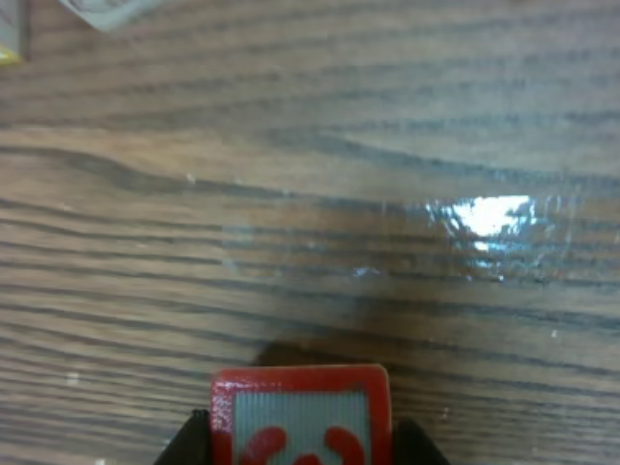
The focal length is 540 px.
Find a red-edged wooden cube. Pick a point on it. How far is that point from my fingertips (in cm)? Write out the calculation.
Where the fingertips would meet: pixel (321, 450), depth ≈ 9.5 cm
Red-edged wooden cube: pixel (300, 418), depth ≈ 8.5 cm
Ahead = object depth - fingertip depth = 8.5 - 9.5 = -1.0 cm
Right of the fingertips ≈ -0.3 cm
Down from the fingertips ≈ -0.9 cm
Straight-line distance = sqrt(ahead^2 + right^2 + down^2) = sqrt((-1.0)^2 + (-0.3)^2 + (-0.9)^2) = 1.4 cm
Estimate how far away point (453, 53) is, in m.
0.12
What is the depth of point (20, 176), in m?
0.14
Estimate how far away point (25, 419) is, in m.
0.14
